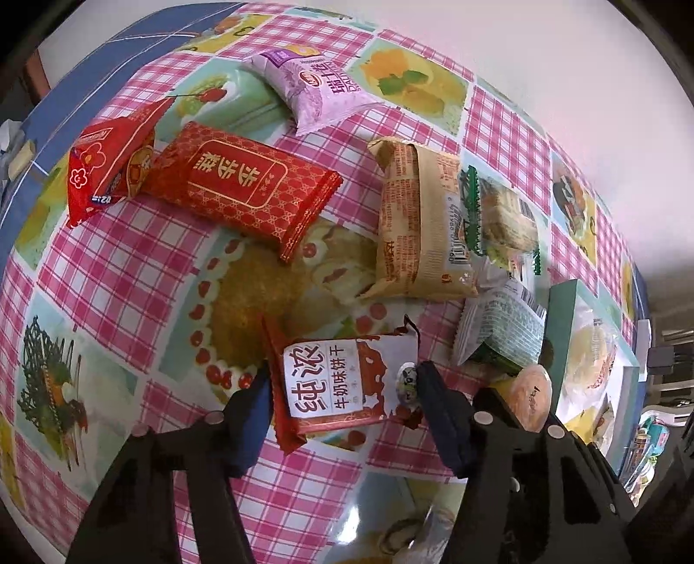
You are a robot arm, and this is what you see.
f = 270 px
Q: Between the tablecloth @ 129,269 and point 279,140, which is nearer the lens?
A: the tablecloth @ 129,269
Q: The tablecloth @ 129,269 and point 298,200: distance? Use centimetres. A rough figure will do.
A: 10 cm
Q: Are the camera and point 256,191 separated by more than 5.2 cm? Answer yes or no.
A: yes
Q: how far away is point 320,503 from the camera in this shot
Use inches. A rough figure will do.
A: 4 in
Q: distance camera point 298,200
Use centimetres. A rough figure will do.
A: 13 cm
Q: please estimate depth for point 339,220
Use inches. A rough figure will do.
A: 6 in
